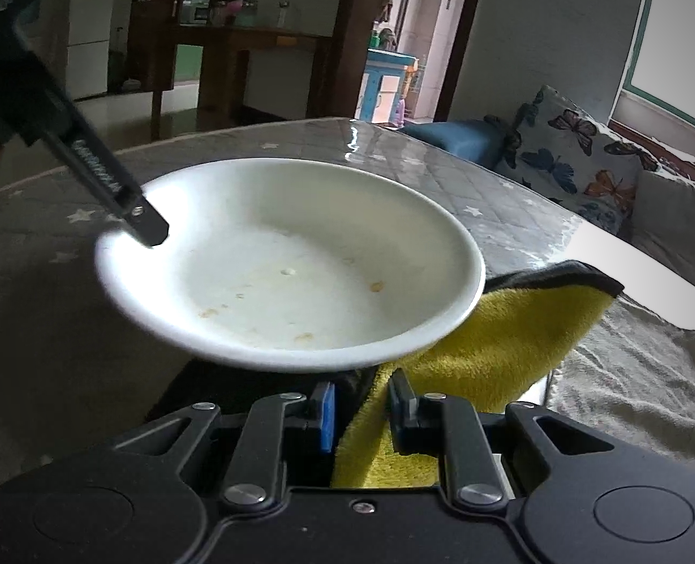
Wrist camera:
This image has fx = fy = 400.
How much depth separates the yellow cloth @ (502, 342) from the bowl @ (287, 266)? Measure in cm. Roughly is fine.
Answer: Roughly 7 cm.
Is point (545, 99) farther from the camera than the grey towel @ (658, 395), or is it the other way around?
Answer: It's point (545, 99).
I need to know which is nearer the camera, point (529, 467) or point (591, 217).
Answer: Point (529, 467) is nearer the lens.
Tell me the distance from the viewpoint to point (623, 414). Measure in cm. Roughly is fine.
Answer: 20 cm.
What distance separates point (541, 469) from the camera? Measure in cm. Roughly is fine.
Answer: Roughly 6 cm.
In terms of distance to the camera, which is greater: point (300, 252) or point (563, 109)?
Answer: Point (563, 109) is the more distant one.
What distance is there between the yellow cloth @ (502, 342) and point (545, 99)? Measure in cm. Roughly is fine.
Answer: My estimate is 159 cm.
